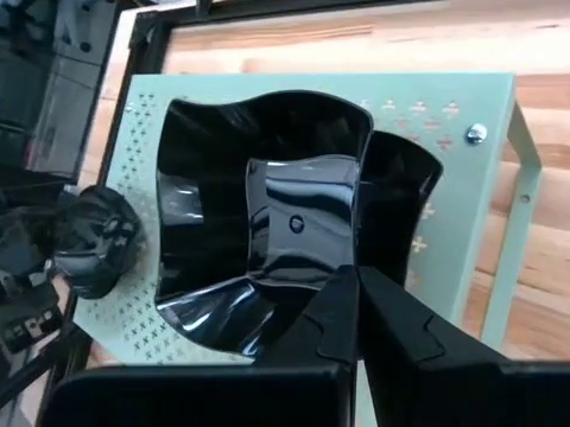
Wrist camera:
The distance from the camera to the surface at (348, 165) is 130 mm.
The distance from the camera to the wavy-edged black plate @ (264, 225) is 149 mm.
The distance from the camera to the surface at (527, 199) is 271 mm.
The distance from the camera to the surface at (233, 55) is 520 mm.
The distance from the camera to the surface at (431, 106) is 176 mm.
